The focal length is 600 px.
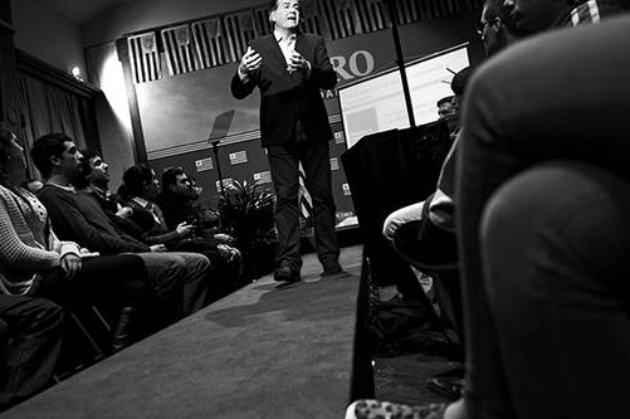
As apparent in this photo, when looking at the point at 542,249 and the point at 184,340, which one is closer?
the point at 542,249

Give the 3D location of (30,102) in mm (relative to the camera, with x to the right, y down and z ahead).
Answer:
(-3088, -1161, 6469)

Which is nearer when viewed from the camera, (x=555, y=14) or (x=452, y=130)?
(x=555, y=14)

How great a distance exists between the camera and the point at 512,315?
50 cm

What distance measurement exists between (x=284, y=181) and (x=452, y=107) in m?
1.06

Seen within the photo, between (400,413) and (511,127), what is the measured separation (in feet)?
1.34

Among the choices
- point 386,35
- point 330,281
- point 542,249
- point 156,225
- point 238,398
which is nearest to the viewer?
point 542,249

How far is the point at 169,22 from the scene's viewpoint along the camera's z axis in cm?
793

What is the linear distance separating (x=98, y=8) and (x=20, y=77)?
207 centimetres

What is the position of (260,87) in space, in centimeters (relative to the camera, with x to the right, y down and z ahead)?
(-28, -62, 308)

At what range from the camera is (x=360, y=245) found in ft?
19.4

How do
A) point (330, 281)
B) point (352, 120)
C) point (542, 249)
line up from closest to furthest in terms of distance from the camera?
1. point (542, 249)
2. point (330, 281)
3. point (352, 120)

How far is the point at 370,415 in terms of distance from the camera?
77 centimetres

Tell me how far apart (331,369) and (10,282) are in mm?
1536

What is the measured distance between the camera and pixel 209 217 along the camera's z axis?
4739 millimetres

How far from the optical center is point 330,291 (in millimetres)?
2445

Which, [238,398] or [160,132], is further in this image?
[160,132]

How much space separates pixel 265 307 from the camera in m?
2.33

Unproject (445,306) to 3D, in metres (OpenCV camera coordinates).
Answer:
(0.48, 0.36, 2.24)

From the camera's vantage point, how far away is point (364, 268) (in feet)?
9.56

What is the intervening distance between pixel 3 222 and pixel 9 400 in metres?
0.68

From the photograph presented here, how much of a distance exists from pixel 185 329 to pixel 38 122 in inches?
208

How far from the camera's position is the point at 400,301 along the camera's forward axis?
3.18m
